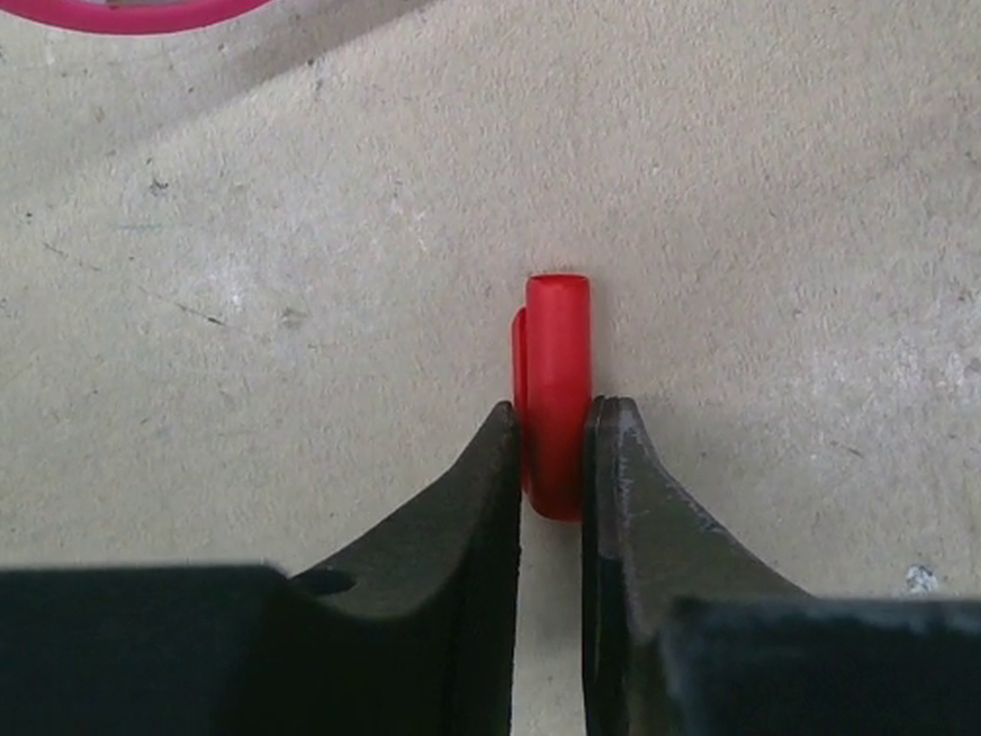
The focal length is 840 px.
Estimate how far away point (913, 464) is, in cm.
15.3
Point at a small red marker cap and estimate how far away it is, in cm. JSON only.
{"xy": [553, 368], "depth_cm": 14.1}
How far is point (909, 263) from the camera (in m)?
0.15
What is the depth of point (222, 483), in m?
0.15
